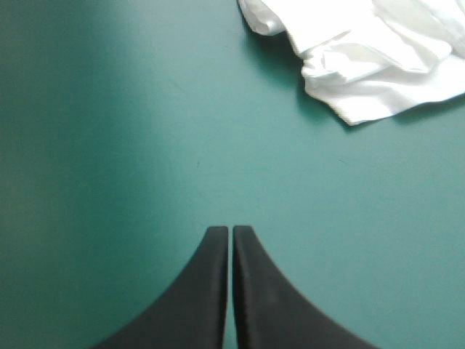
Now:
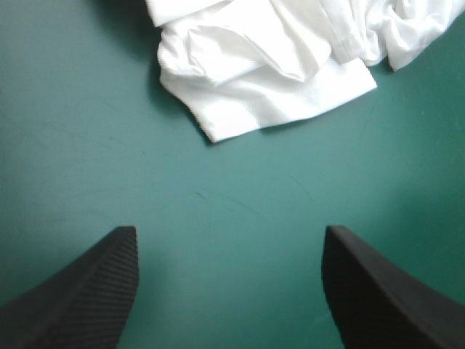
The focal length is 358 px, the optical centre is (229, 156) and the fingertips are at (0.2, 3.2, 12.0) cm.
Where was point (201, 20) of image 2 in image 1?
[331, 44]
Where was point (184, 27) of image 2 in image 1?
[319, 51]
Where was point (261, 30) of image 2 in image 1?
[381, 43]
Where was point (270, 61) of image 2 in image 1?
[392, 60]
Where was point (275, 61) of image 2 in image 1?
[397, 61]
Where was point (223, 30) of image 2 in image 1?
[349, 44]
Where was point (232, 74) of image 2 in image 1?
[360, 74]
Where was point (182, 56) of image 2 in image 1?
[318, 67]
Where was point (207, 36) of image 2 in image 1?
[337, 52]
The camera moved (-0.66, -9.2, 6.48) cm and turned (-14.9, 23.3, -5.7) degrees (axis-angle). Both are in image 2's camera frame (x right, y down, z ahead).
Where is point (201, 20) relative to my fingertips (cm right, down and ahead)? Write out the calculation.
Match in image 1: (331, 44)
Lens distortion: small
Corrected for the turn = (331, 44) rotated by (14.9, -23.3, 5.7) degrees = (202, -59)
Shift in y = -59 - 20 = -79 px
Pixels from centre = -59 - 156 = -215 px
Depth = (focal length · move down - pixels from centre · move ahead) / shift = (358 · (-9.2) - (-215) · 6.48) / (-79) = (-3293.6 - (-1393.2)) / (-79) = -1900.4 / (-79) = 24.1 cm
Right of the camera = (x - centre x) · depth / focal length = (201 - 229) · 24.1 / 358 = -1.9 cm
Down from the camera = (y - centre y) · depth / focal length = (20 - 156) · 24.1 / 358 = -9.2 cm
Offset = (right, down, depth) - fingertips = (-1.9, -9.2, 24.1) - (0.2, 3.2, 12.0) = (-2.1, -12.4, 12.1) cm
If I closed now, would that point be between the fingertips? no
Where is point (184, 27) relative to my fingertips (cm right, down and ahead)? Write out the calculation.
Match in image 1: (319, 51)
Lens distortion: small
Corrected for the turn = (319, 51) rotated by (14.9, -23.3, 5.7) degrees = (188, -54)
Shift in y = -54 - 27 = -81 px
Pixels from centre = -54 - 156 = -210 px
Depth = (focal length · move down - pixels from centre · move ahead) / shift = (358 · (-9.2) - (-210) · 6.48) / (-81) = (-3293.6 - (-1360.8)) / (-81) = -1932.8 / (-81) = 23.9 cm
Right of the camera = (x - centre x) · depth / focal length = (184 - 229) · 23.9 / 358 = -3.0 cm
Down from the camera = (y - centre y) · depth / focal length = (27 - 156) · 23.9 / 358 = -8.6 cm
Offset = (right, down, depth) - fingertips = (-3.0, -8.6, 23.9) - (0.2, 3.2, 12.0) = (-3.2, -11.8, 11.9) cm
If I closed now, would that point be between the fingertips? no
